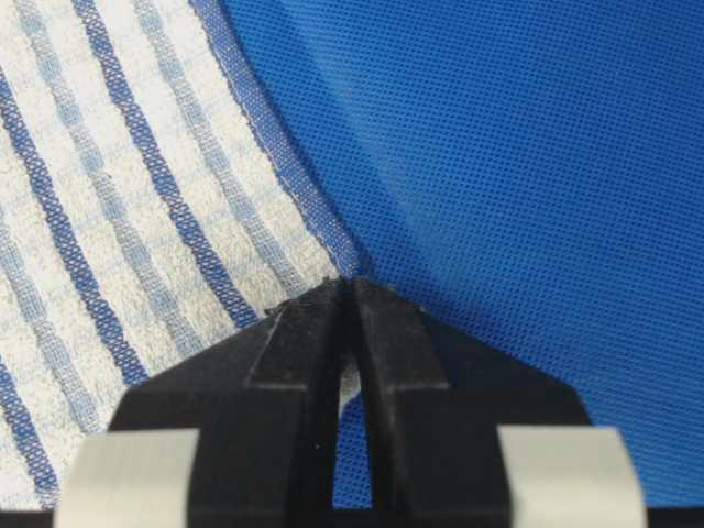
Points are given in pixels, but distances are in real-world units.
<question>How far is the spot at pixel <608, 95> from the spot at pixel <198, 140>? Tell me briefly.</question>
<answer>Approximately 8.8 centimeters.</answer>
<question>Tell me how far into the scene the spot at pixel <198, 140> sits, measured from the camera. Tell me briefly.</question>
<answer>Roughly 16.1 centimeters.</answer>
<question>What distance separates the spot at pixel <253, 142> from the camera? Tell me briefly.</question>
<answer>I'd estimate 16.1 centimeters.</answer>
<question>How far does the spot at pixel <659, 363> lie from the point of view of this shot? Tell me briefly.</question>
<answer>I'd say 14.1 centimeters.</answer>
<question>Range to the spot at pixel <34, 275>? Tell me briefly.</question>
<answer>The spot at pixel <34, 275> sits about 15.7 centimeters away.</answer>
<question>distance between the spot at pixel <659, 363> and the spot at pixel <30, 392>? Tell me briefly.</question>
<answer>I get 13.2 centimeters.</answer>
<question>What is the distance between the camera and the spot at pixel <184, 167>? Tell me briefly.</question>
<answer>The spot at pixel <184, 167> sits about 16.0 centimeters away.</answer>
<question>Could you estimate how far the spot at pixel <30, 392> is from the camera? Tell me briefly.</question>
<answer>It's about 15.6 centimeters away.</answer>
